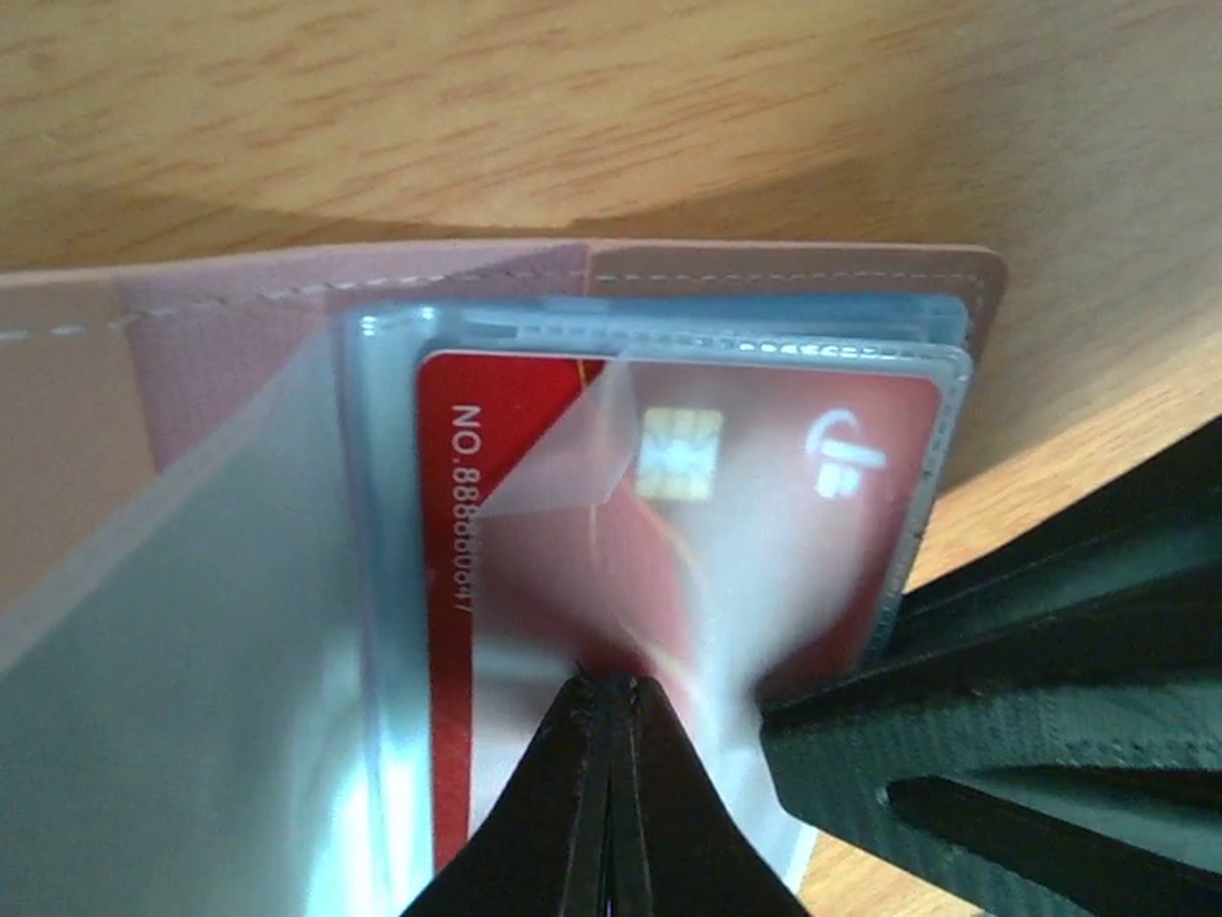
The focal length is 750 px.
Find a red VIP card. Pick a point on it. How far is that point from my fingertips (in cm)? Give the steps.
Where the fingertips would meet: at (609, 717), depth ≈ 9.5 cm
Red VIP card: at (722, 574), depth ≈ 8.5 cm
Ahead = object depth - fingertip depth = 8.5 - 9.5 = -1.0 cm
Right of the fingertips ≈ 1.3 cm
Down from the fingertips ≈ -2.0 cm
Distance = √(ahead² + right² + down²) = √((-1.0)² + 1.3² + (-2.0)²) = 2.6 cm
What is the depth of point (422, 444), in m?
0.074
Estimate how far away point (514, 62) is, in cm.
6.7
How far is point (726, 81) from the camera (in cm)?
7.6
